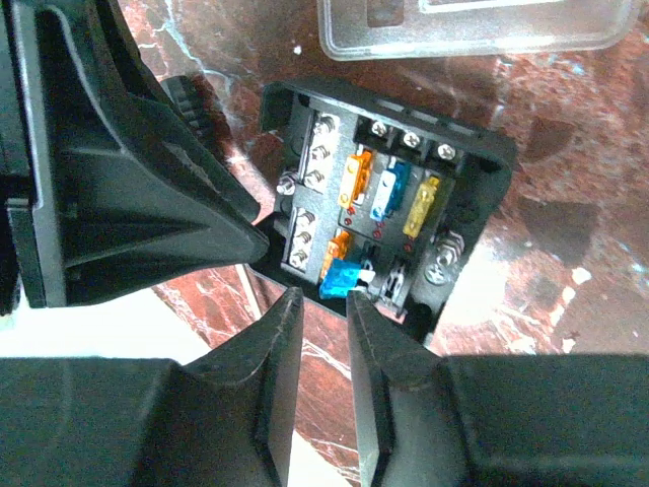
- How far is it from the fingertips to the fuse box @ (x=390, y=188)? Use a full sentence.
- Right now, the fuse box @ (x=390, y=188) is 0.049 metres from the gripper tips.
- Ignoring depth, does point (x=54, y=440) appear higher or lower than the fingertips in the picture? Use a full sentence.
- In the picture, point (x=54, y=440) appears lower than the fingertips.
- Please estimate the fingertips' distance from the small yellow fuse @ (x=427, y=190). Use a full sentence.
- The distance separating the small yellow fuse @ (x=427, y=190) from the fingertips is 0.056 metres.
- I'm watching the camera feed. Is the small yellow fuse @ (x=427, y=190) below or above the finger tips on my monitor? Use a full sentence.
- The small yellow fuse @ (x=427, y=190) appears above the finger tips in the 2D image.
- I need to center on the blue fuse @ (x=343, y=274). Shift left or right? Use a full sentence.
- For alignment with the blue fuse @ (x=343, y=274), the direction of travel is right.
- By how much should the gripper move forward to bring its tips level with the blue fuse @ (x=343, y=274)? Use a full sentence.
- In the pointing direction, the distance still to close between the jaws and the blue fuse @ (x=343, y=274) is 0.010 metres.
